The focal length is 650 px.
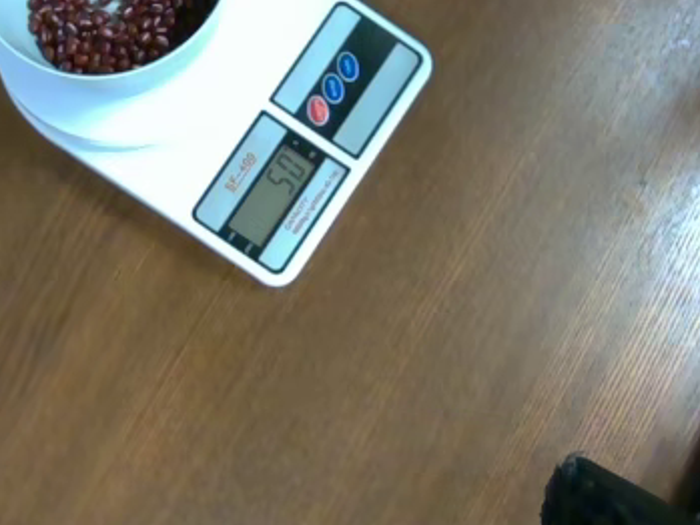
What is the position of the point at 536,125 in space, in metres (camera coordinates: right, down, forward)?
(0.100, -0.075, 0.374)

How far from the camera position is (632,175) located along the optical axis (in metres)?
0.375

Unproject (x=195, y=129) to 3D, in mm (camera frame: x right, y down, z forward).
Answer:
(-80, -69, 327)

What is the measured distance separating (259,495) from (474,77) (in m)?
0.254

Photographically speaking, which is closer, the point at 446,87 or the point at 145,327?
the point at 145,327

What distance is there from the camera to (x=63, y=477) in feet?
1.050

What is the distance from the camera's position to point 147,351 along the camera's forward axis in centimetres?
33.4

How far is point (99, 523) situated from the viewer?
31.9 centimetres

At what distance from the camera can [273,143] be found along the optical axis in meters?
0.336

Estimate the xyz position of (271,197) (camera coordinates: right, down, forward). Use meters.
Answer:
(-0.041, -0.034, 0.334)

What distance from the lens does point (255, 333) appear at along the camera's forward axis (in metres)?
0.341

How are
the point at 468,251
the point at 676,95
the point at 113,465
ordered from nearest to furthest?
the point at 113,465 → the point at 468,251 → the point at 676,95

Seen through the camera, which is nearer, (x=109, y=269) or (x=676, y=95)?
(x=109, y=269)

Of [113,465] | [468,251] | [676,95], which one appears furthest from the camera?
[676,95]

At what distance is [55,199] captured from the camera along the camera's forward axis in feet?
1.118

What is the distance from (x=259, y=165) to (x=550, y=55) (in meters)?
0.176

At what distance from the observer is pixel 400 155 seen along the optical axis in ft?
1.192

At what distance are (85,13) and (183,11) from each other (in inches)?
1.96

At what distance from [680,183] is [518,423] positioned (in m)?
0.157

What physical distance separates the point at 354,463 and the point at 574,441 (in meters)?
0.112

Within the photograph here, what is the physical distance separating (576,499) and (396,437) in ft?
0.823

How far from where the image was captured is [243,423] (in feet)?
1.095

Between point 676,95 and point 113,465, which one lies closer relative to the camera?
point 113,465
